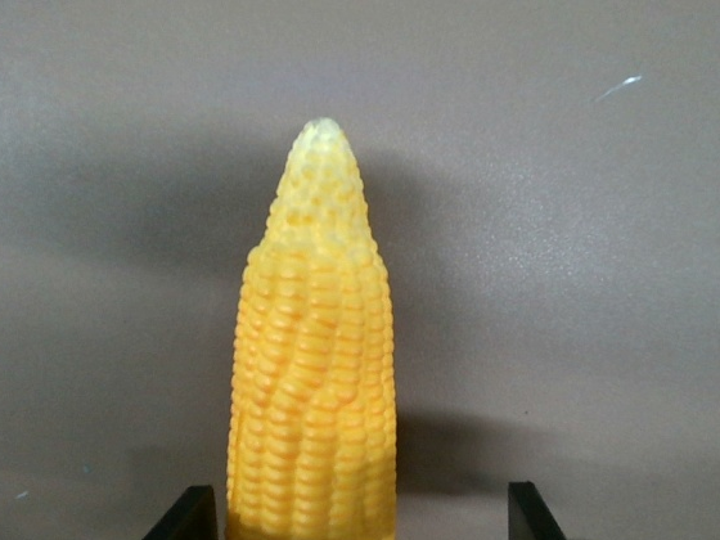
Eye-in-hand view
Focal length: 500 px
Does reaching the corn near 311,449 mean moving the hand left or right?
Left
